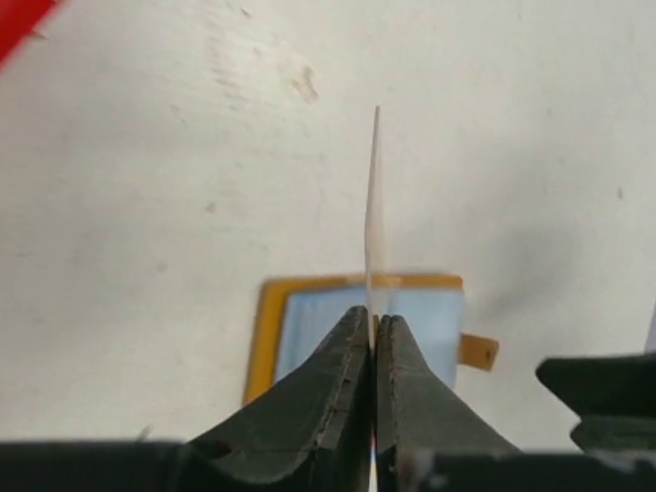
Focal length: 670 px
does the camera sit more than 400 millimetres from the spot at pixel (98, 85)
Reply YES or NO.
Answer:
NO
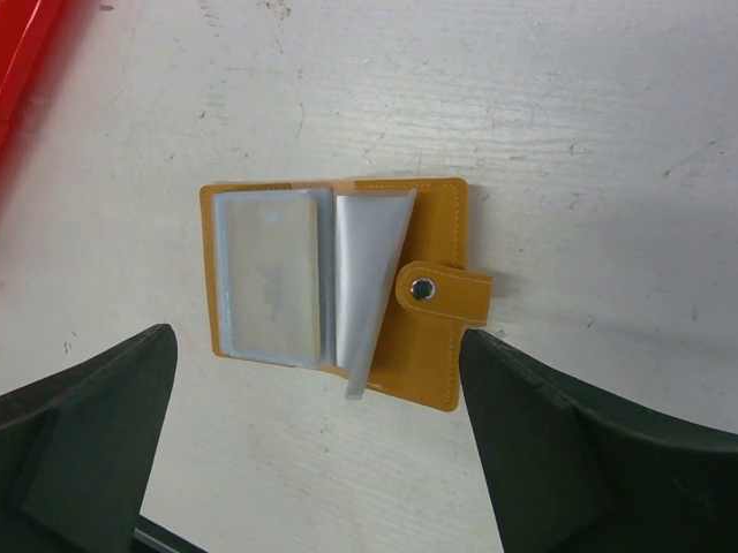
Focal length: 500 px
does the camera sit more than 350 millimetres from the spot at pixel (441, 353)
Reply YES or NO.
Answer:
NO
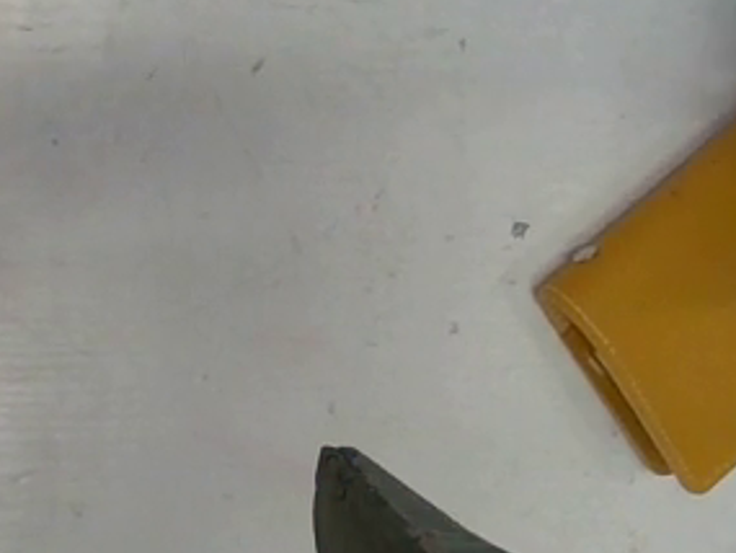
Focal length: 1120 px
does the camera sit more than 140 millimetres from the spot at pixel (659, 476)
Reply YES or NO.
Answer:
YES
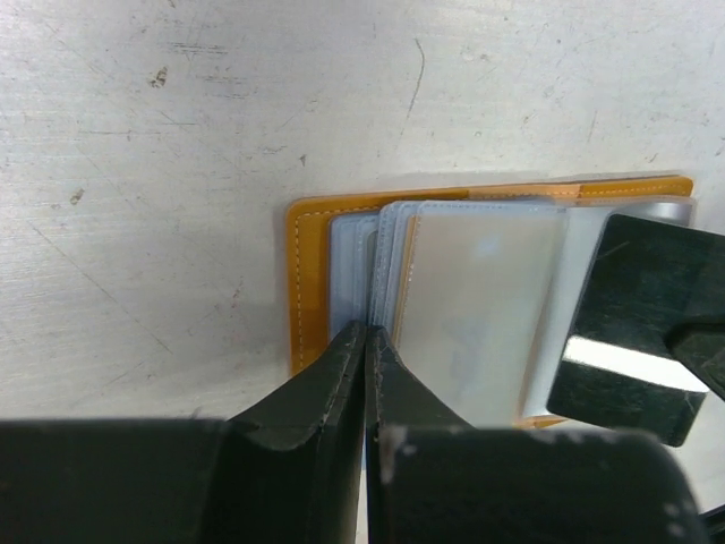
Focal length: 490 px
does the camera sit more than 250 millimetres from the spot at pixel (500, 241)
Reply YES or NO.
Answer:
NO
